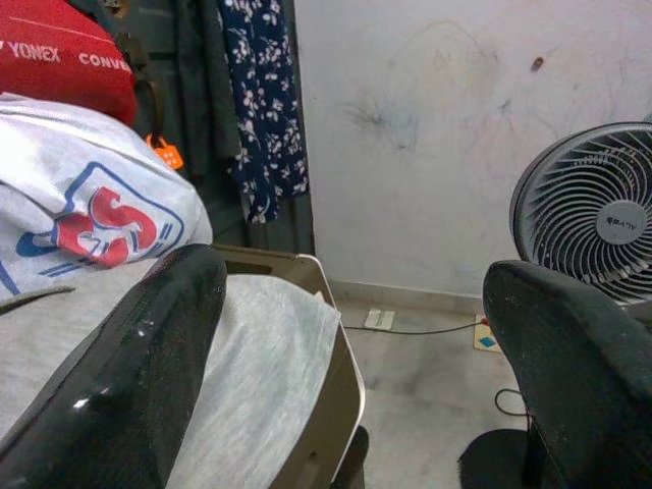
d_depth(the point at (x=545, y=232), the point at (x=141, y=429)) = 55 centimeters
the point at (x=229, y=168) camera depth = 100 centimeters
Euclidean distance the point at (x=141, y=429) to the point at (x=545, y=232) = 65 centimeters
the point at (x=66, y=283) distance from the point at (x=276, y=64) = 103 centimeters
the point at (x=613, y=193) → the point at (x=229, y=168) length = 77 centimeters
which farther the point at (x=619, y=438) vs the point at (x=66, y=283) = the point at (x=66, y=283)
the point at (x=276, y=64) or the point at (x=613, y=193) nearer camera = the point at (x=613, y=193)
